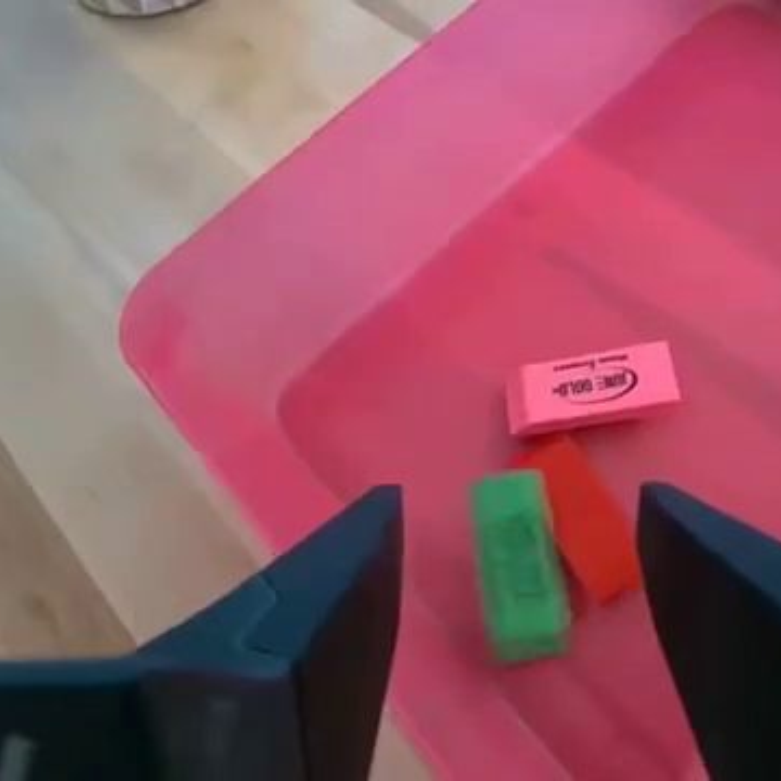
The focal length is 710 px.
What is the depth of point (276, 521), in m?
0.224
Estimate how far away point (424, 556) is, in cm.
21.2
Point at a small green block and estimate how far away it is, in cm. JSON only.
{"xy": [519, 565], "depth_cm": 19.3}
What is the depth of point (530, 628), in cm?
18.6
